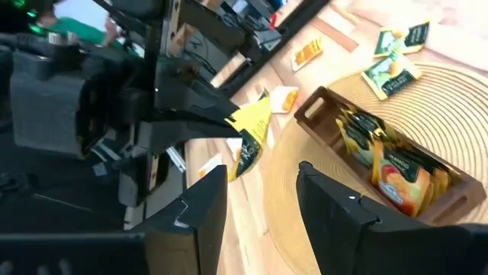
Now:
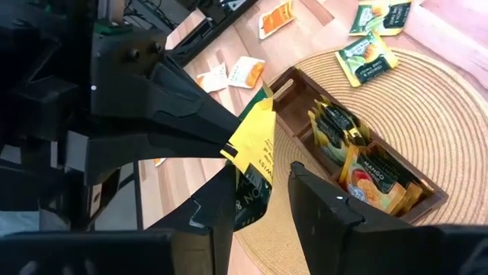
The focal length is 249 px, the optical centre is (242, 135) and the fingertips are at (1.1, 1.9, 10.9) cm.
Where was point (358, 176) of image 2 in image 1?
[387, 171]
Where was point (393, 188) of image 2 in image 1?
[419, 175]
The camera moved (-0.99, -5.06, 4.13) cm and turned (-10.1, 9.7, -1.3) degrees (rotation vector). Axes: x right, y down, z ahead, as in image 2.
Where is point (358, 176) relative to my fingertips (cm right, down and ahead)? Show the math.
In image 1: (387, 171)
Lens distortion: small
With the camera's turn undone = (387, 171) rotated by (10.1, -9.7, 1.3) degrees = (334, 128)
Disparity in y = 128 − 176 = -48 px
Pixels from centre = 128 − 135 = -7 px
Depth = (focal length × move down − pixels from centre × move ahead) / disparity = (249 × (-5.06) − (-7) × 4.13) / (-48) = (-1259.94 − (-28.91)) / (-48) = -1231.03 / (-48) = 25.6 cm
Right of the camera = (x − centre x) × depth / focal length = (358 − 242) × 25.6 / 249 = 11.9 cm
Down from the camera = (y − centre y) × depth / focal length = (176 − 135) × 25.6 / 249 = 4.2 cm
Offset = (right, down, depth) − fingertips = (11.9, 4.2, 25.6) − (1.1, 1.9, 10.9) = (10.8, 2.3, 14.7) cm
Would closing now pinch that exact spot? no
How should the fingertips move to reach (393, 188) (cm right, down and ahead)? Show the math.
In image 1: (419, 175)
Lens distortion: small
With the camera's turn undone = (419, 175) rotated by (10.1, -9.7, 1.3) degrees = (360, 132)
Disparity in y = 132 − 188 = -56 px
Pixels from centre = 132 − 135 = -3 px
Depth = (focal length × move down − pixels from centre × move ahead) / disparity = (249 × (-5.06) − (-3) × 4.13) / (-56) = (-1259.94 − (-12.39)) / (-56) = -1247.55 / (-56) = 22.3 cm
Right of the camera ≈ 13.7 cm
Down from the camera ≈ 4.8 cm
Offset = (right, down, depth) − fingertips = (13.7, 4.8, 22.3) − (1.1, 1.9, 10.9) = (12.6, 2.9, 11.4) cm
Would closing now pinch that exact spot? no
